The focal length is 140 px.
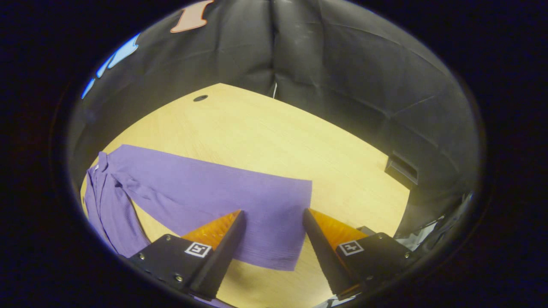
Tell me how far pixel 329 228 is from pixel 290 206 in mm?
62

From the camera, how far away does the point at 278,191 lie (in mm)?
161

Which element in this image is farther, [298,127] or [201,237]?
[298,127]

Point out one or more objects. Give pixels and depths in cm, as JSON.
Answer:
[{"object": "wooden table", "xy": [299, 145], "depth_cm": 21.6}]

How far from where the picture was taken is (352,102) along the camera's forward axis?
39.4cm

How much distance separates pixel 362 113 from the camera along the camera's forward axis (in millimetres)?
392

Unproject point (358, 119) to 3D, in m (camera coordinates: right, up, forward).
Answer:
(0.305, 0.157, 0.418)

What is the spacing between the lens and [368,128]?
40.9cm

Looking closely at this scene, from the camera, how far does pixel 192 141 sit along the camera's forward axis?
0.221 m

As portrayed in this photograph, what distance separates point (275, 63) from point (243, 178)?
589 millimetres

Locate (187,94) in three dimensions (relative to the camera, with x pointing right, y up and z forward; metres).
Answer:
(-0.365, 0.297, 0.430)

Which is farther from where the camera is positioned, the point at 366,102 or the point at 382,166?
the point at 366,102

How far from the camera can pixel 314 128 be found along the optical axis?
248 millimetres

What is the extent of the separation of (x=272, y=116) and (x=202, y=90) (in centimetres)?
39.7

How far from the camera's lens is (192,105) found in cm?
33.4

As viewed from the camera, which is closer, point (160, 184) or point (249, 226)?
point (249, 226)

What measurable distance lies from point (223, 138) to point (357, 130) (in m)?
0.466

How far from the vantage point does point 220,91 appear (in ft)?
1.299
